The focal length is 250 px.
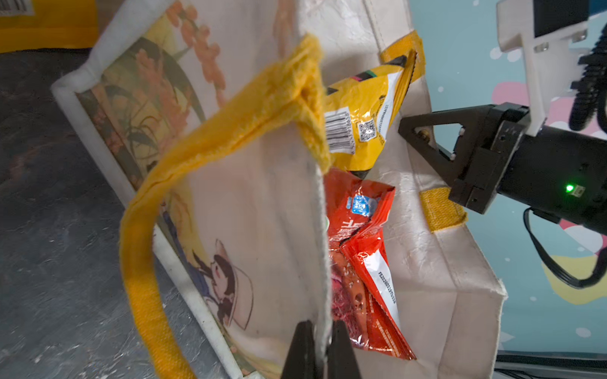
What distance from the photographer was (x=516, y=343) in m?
0.544

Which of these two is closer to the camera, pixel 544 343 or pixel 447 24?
pixel 447 24

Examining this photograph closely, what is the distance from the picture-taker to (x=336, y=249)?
7.41 inches

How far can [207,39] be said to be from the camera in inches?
4.39

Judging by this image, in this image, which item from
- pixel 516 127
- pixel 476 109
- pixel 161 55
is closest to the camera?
pixel 161 55

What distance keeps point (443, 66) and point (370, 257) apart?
0.454 metres

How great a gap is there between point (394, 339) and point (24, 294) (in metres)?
0.301

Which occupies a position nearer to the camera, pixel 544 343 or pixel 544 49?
pixel 544 49

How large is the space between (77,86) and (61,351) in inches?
8.03

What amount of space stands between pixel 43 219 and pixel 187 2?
0.240 metres

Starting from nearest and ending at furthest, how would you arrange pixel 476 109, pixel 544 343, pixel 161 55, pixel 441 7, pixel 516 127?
1. pixel 161 55
2. pixel 516 127
3. pixel 476 109
4. pixel 441 7
5. pixel 544 343

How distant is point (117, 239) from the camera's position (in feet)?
0.873

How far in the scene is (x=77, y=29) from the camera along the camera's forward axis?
9.99 inches

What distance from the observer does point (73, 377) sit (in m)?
0.220

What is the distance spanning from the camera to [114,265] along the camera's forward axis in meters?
0.259

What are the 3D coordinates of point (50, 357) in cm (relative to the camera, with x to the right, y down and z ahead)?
(-20.1, 12.7, 21.6)

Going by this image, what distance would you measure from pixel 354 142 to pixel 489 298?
196 mm

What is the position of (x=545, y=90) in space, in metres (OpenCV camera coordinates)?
(0.160, -0.061, 0.156)

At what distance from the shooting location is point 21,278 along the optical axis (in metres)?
0.220

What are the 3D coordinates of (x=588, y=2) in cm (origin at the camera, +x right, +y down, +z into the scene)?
(16.5, -10.1, 13.5)

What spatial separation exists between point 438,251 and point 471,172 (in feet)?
0.322

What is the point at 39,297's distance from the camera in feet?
0.728

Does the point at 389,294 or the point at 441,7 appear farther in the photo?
the point at 441,7
